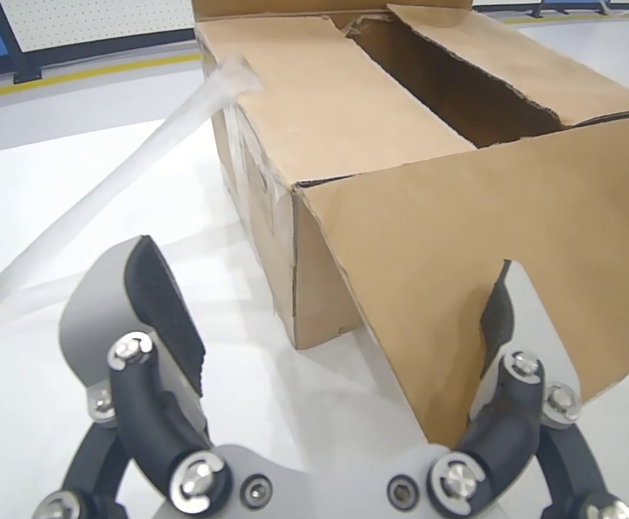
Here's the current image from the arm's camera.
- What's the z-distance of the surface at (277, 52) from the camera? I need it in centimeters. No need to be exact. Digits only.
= 25
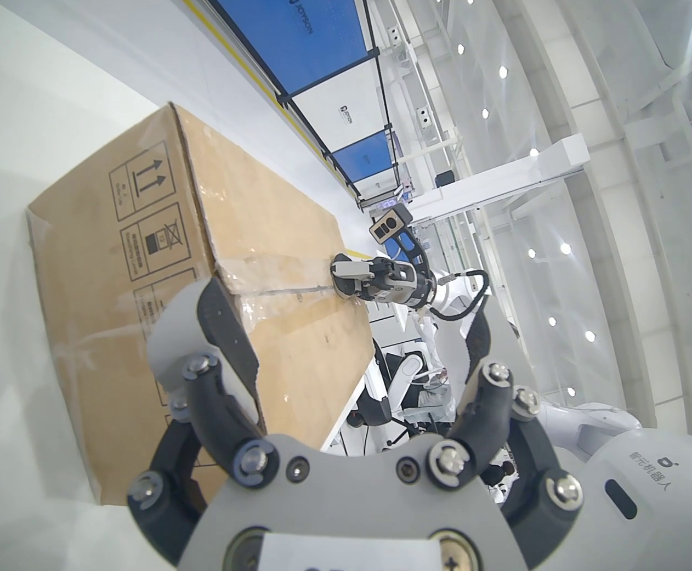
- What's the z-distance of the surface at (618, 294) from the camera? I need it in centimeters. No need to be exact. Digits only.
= 420
